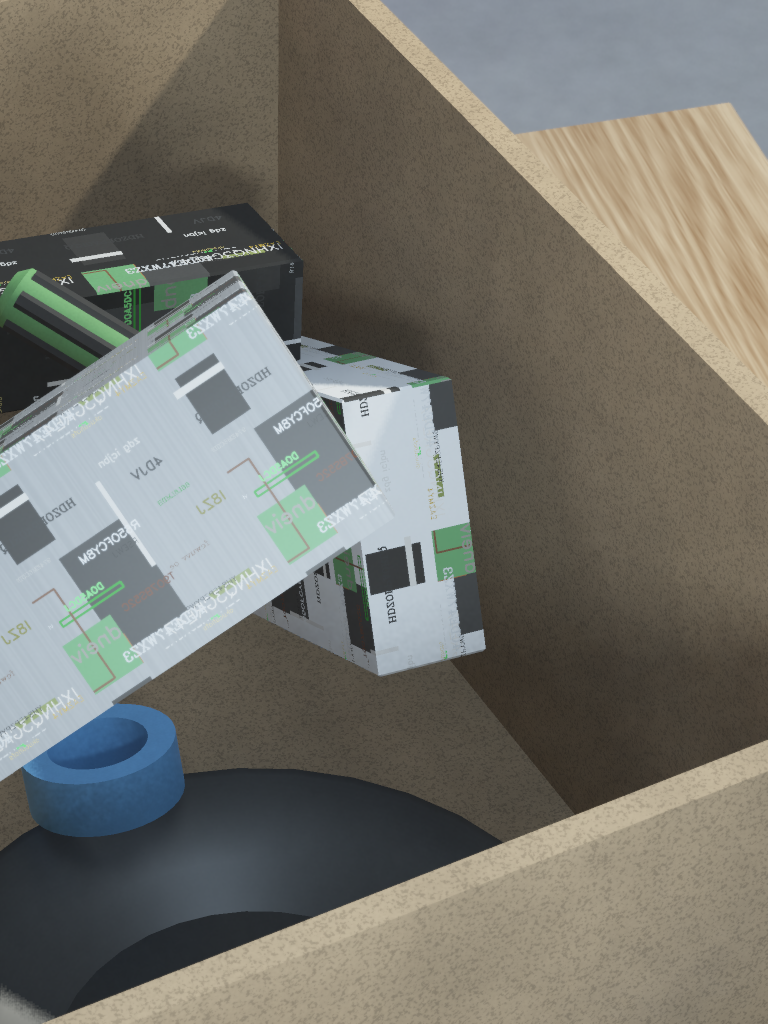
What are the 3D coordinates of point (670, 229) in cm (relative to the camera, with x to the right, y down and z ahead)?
(11.4, -11.3, 132.9)

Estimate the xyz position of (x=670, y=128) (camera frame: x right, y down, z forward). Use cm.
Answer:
(11.9, -15.9, 138.3)

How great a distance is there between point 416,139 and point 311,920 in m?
0.348

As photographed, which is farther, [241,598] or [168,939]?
[168,939]

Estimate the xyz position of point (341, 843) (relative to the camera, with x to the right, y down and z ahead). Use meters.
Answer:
(-0.013, 0.104, 1.047)

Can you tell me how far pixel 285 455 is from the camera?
810mm

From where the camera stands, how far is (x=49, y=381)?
1009mm

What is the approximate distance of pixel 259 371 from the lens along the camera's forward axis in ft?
2.647

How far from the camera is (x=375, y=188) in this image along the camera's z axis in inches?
42.01

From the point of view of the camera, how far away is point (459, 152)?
1004 millimetres

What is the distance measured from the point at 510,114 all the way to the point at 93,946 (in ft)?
5.264

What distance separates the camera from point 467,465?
1.069m

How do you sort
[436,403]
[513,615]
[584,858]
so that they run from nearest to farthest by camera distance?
[584,858]
[436,403]
[513,615]

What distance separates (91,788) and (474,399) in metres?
0.171

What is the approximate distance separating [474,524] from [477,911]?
326mm

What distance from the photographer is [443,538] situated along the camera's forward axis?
0.994 meters

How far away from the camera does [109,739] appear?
1.059 metres

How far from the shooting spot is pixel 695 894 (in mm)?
805

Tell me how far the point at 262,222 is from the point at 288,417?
249 mm

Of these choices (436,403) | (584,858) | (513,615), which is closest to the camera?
(584,858)

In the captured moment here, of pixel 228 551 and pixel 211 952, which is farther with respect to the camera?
pixel 211 952

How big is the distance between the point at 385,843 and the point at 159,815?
7.2 centimetres
